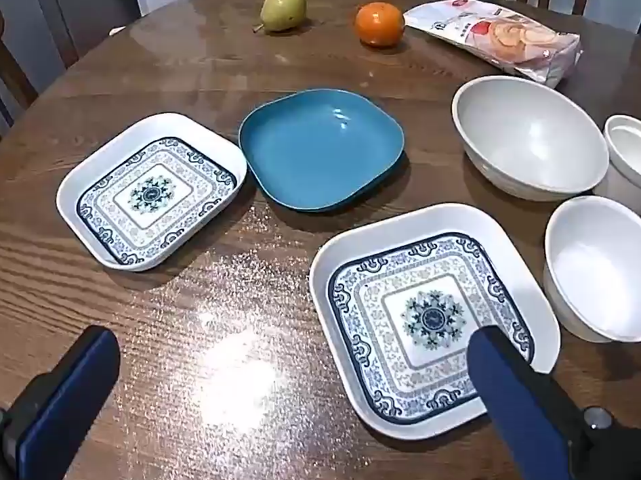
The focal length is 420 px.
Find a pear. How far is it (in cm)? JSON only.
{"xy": [283, 11], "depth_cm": 48.6}
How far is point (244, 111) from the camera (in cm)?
41.3
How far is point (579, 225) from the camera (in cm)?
26.5
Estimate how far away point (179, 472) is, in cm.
20.7
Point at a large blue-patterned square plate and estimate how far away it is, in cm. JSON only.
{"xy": [404, 289], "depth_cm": 27.6}
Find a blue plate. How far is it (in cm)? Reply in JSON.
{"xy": [314, 148], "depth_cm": 36.7}
